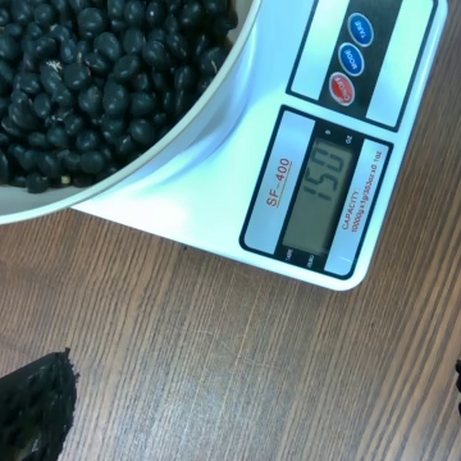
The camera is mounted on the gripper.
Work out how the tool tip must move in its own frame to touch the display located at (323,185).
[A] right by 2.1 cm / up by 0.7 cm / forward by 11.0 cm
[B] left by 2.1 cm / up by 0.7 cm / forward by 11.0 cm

[A] right by 2.1 cm / up by 0.7 cm / forward by 11.0 cm

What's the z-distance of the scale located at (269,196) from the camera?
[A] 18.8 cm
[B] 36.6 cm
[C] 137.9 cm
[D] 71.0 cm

[A] 18.8 cm

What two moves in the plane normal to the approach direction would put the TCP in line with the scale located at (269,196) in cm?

Left by 0.3 cm / up by 0.4 cm.

